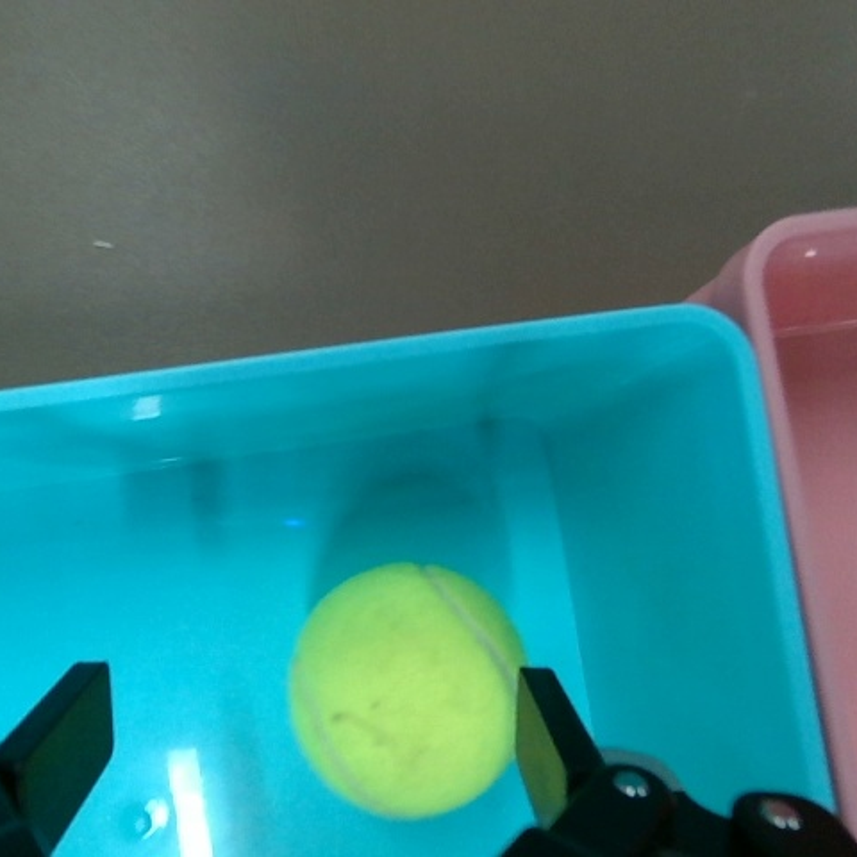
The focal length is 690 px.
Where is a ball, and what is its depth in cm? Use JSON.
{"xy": [407, 690], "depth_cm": 16.6}
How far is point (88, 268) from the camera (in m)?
0.23
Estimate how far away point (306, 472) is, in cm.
22.4
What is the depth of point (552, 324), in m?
0.13
